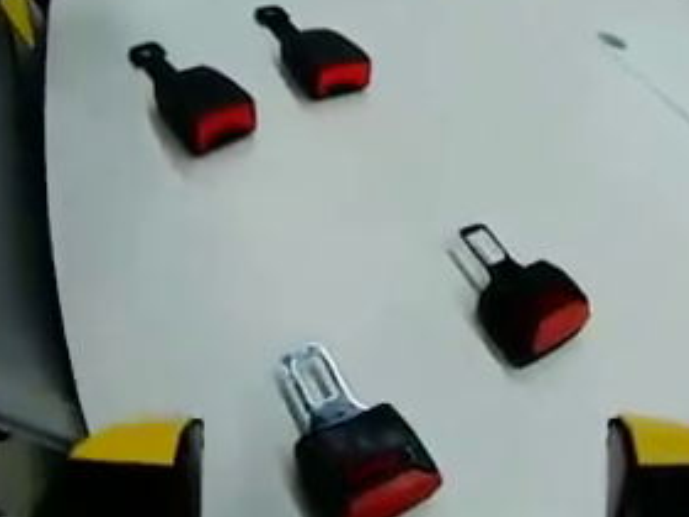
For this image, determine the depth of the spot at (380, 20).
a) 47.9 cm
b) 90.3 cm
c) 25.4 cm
a) 47.9 cm
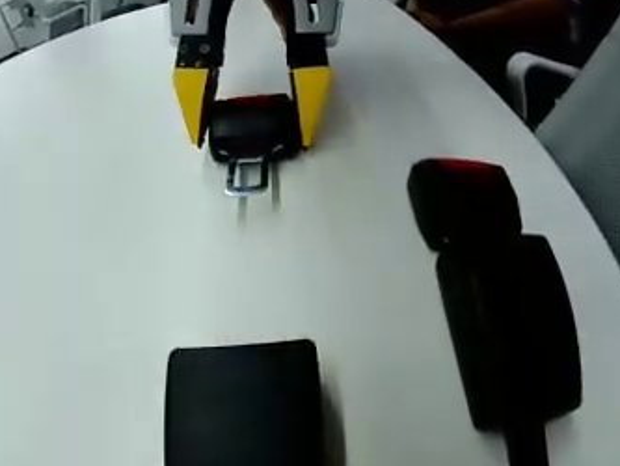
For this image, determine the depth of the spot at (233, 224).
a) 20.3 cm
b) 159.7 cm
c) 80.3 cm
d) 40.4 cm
a) 20.3 cm
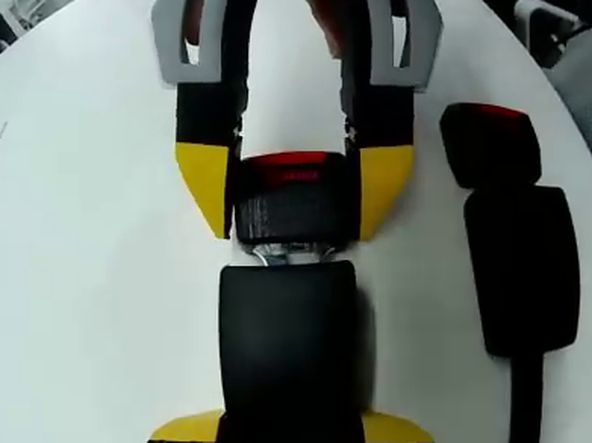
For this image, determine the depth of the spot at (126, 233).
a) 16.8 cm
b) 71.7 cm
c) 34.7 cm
a) 16.8 cm
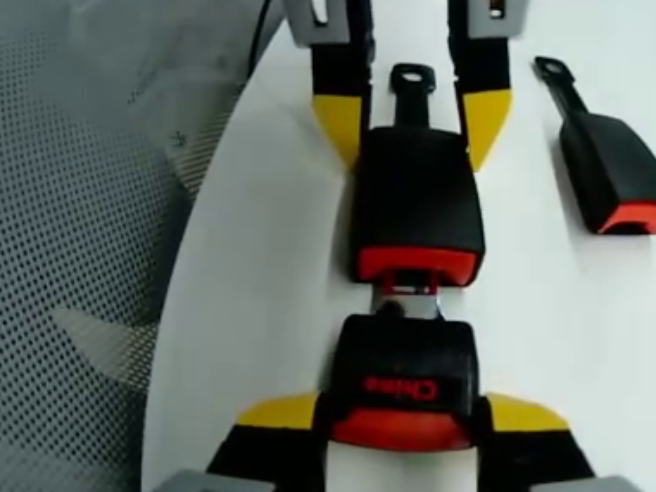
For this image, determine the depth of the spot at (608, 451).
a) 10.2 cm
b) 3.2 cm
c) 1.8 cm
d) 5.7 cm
a) 10.2 cm
